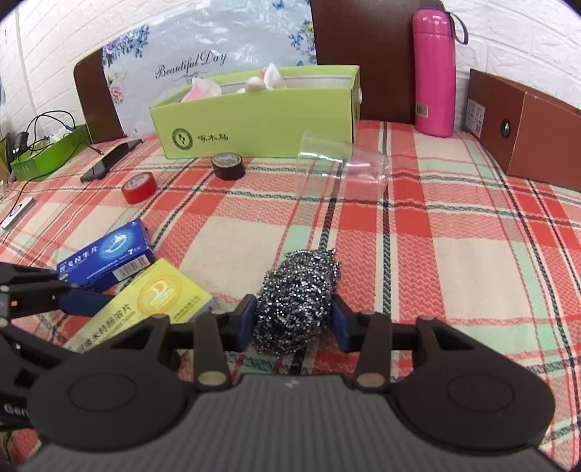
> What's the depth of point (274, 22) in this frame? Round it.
13 in
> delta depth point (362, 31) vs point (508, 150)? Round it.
3 in
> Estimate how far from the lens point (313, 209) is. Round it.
10 in
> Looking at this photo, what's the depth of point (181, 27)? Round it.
14 in
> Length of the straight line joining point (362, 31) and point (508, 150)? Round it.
11 in
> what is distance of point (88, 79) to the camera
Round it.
18 in
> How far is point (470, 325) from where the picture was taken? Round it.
6 in
